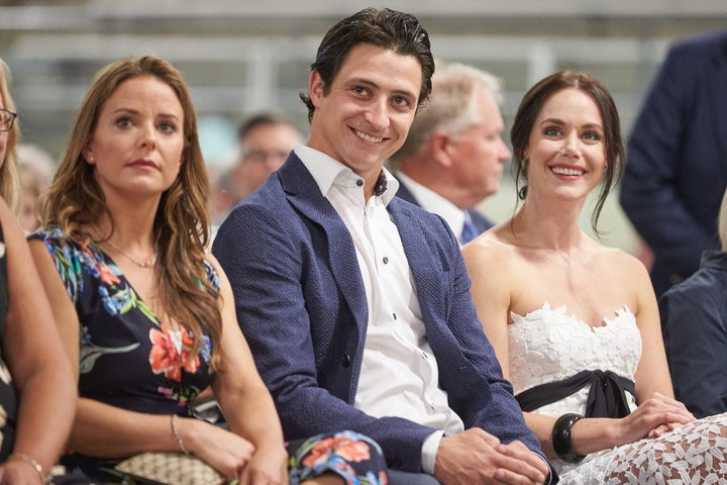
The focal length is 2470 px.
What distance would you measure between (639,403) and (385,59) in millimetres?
1446

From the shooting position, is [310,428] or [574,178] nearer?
[310,428]

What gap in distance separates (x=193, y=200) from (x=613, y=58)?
898 cm

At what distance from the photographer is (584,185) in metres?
6.95

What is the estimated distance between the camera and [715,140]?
8593 mm

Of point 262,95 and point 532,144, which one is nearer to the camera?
point 532,144

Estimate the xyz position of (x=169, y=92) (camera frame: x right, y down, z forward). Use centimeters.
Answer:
(-44, -34, 564)

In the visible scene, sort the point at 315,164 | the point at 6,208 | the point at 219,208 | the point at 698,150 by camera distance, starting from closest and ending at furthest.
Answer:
the point at 6,208 < the point at 315,164 < the point at 698,150 < the point at 219,208

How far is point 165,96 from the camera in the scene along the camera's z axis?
5620 millimetres

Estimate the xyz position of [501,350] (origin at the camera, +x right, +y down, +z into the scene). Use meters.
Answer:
(0.36, 0.28, 6.49)

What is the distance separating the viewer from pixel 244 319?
5647 millimetres

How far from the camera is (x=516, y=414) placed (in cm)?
594

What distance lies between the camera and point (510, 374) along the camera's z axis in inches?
261

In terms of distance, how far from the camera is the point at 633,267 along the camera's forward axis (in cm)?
710

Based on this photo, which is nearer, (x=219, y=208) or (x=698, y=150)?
(x=698, y=150)

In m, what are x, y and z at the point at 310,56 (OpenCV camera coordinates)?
(-0.34, -1.20, 15.89)

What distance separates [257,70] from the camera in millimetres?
16255

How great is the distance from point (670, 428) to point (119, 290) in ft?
4.74

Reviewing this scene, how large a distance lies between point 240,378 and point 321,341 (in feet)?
1.14

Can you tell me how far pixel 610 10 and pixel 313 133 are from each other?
33.5ft

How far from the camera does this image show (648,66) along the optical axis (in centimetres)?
1458

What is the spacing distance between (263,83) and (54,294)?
11.3 metres

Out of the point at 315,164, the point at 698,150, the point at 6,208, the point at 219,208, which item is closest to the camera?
the point at 6,208
